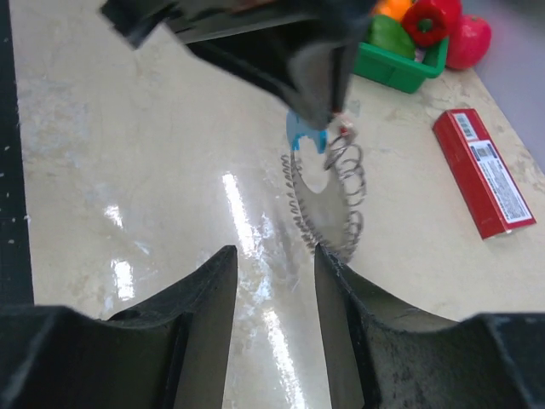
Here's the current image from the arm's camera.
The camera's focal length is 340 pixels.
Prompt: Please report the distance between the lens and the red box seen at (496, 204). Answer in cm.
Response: ~42.5 cm.

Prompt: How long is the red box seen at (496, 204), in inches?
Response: ~7.3 in.

